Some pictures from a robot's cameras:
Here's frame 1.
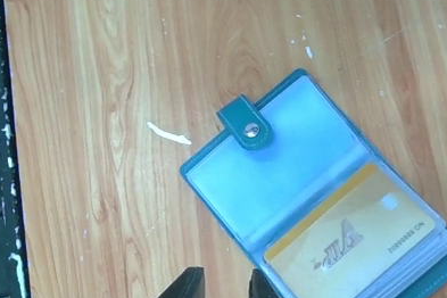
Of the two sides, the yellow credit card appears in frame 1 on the right.
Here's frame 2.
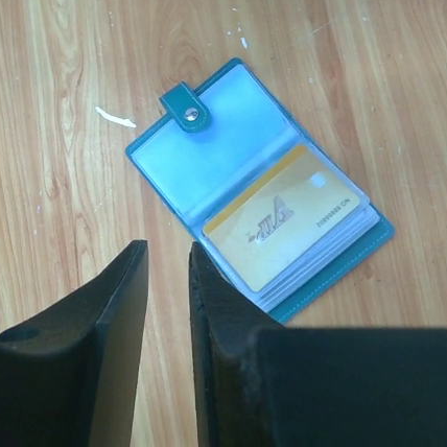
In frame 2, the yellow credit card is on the right.
